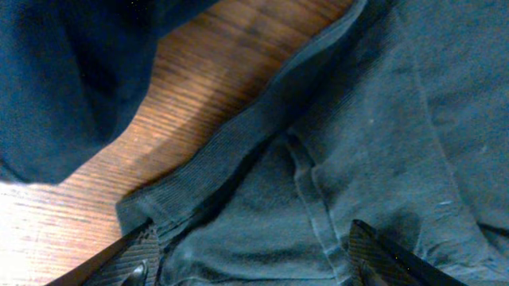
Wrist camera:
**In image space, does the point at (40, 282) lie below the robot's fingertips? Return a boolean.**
True

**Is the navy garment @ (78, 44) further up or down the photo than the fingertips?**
Up

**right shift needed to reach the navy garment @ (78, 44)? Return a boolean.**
False

